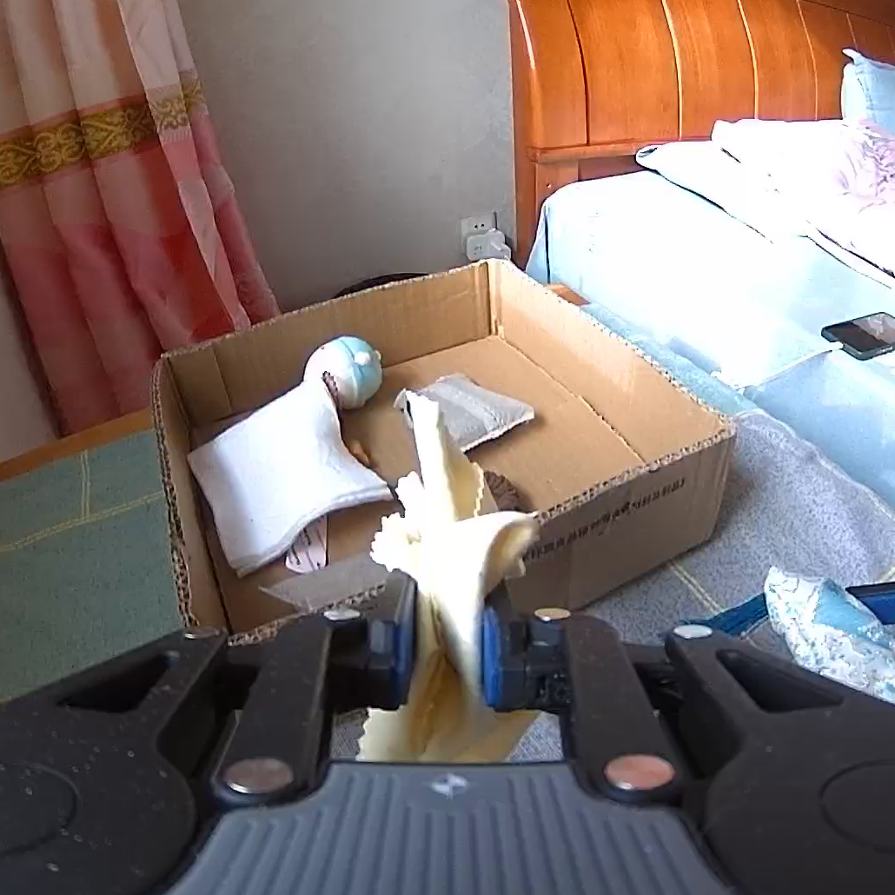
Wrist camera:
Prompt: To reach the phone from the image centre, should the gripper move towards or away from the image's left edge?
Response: away from

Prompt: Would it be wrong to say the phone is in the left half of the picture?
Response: yes

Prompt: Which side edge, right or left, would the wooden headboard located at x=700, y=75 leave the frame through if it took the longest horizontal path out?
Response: left

